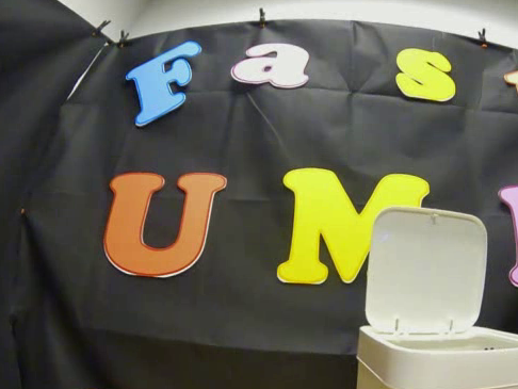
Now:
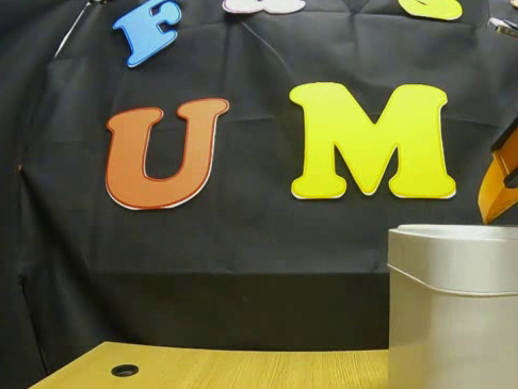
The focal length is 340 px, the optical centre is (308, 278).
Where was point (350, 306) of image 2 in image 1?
[322, 384]
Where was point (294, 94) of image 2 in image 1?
[288, 178]
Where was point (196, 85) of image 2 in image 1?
[198, 156]
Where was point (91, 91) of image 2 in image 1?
[98, 144]
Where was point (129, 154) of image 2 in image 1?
[128, 218]
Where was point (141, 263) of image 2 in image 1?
[130, 325]
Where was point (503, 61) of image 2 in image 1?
[487, 145]
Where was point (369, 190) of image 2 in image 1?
[348, 278]
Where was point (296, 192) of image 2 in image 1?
[282, 275]
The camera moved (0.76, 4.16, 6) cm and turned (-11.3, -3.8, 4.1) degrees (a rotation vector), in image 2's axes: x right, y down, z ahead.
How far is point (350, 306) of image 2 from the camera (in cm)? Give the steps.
In image 1: (322, 384)
Lens distortion: too large to triangulate
Estimated depth ≈ 66.4 cm
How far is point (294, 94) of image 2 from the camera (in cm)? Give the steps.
In image 1: (288, 178)
Lens distortion: too large to triangulate
Estimated depth ≈ 62.7 cm
